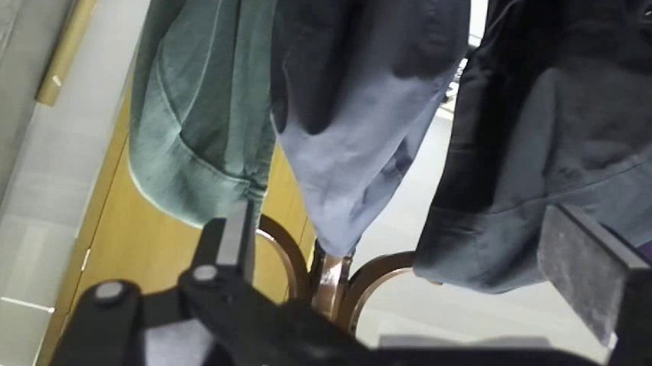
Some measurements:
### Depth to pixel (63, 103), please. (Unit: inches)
roughly 94 inches

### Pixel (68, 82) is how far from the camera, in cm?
roughly 238 centimetres

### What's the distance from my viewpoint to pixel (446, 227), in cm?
roughly 47 centimetres

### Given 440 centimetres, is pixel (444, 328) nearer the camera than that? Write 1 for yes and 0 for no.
1

